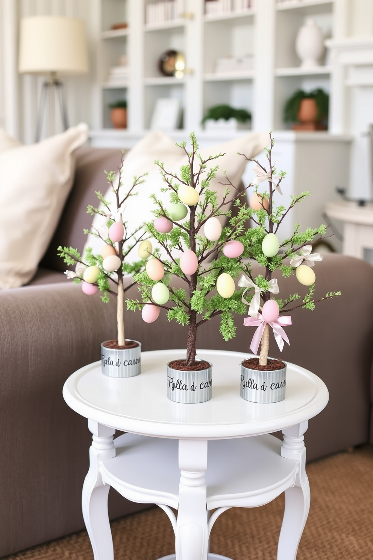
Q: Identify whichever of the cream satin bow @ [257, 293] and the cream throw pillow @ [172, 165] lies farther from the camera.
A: the cream throw pillow
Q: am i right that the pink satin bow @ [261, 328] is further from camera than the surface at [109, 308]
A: no
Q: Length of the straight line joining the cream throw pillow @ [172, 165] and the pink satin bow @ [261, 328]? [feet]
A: 3.2 feet
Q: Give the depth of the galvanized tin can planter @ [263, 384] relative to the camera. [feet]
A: 6.2 feet
